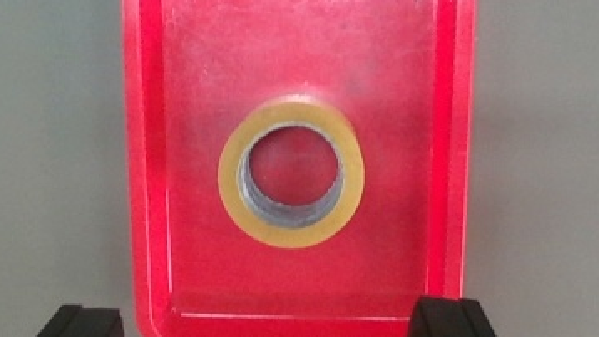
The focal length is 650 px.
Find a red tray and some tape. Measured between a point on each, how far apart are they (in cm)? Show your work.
Red tray: at (273, 32), depth ~ 51.6 cm
Tape: at (291, 232), depth ~ 49.0 cm
Difference across the image ~ 15.4 cm
Depth difference = 51.6 - 49.0 = 2.6 cm
Straight-line distance = sqrt(difference across the image**2 + depth difference**2) = sqrt(15.4**2 + 2.6**2) = 15.6 cm
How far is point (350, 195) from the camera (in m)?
0.483
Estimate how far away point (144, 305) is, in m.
0.529
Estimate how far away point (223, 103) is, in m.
0.527
